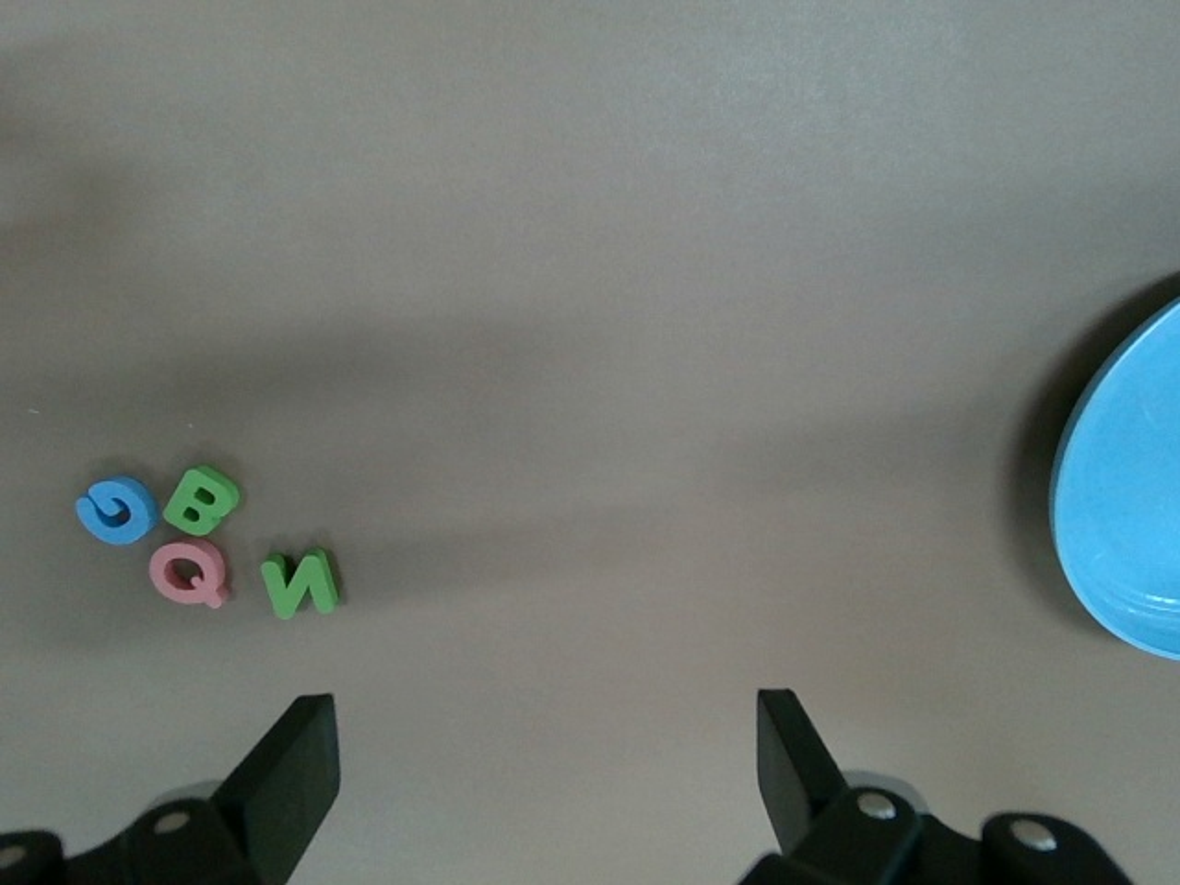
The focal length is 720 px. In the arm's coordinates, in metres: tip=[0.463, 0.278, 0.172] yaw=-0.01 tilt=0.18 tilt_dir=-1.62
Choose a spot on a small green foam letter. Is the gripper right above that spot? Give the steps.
Small green foam letter: at (314, 579)
Spot straight below the gripper: (569, 461)
Error right in the picture ≈ -0.123 m
Error up in the picture ≈ -0.054 m
Picture right, in the arm's axes = (cos(yaw), sin(yaw)) = (cos(-0.01), sin(-0.01)) = (1.000, -0.010)
Picture up, in the arm's axes = (-sin(yaw), cos(yaw)) = (0.010, 1.000)
Move = error right × picture right + error up × picture up = -0.123 × (1.000, -0.010) + (-0.054) × (0.010, 1.000) = (-0.124, -0.053) m
Goal = tip + move = (0.463, 0.278) + (-0.124, -0.053) = (0.339, 0.225) m
Length of the move = √((-0.124)² + (-0.053)²) = 0.135 m
Lined up (within 0.02 m)? 0.135 ≥ 0.02, so no
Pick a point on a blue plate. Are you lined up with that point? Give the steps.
Blue plate: at (1116, 471)
Spot straight below the gripper: (569, 461)
Error right in the picture ≈ 0.260 m
Error up in the picture ≈ -0.007 m
Picture right, in the arm's axes = (cos(yaw), sin(yaw)) = (cos(-0.01), sin(-0.01)) = (1.000, -0.010)
Picture up, in the arm's axes = (-sin(yaw), cos(yaw)) = (0.010, 1.000)
Move = error right × picture right + error up × picture up = 0.260 × (1.000, -0.010) + (-0.007) × (0.010, 1.000) = (0.260, -0.010) m
Goal = tip + move = (0.463, 0.278) + (0.260, -0.010) = (0.723, 0.268) m
Length of the move = √(0.260² + (-0.010)²) = 0.260 m
Lined up (within 0.02 m)? 0.260 ≥ 0.02, so no
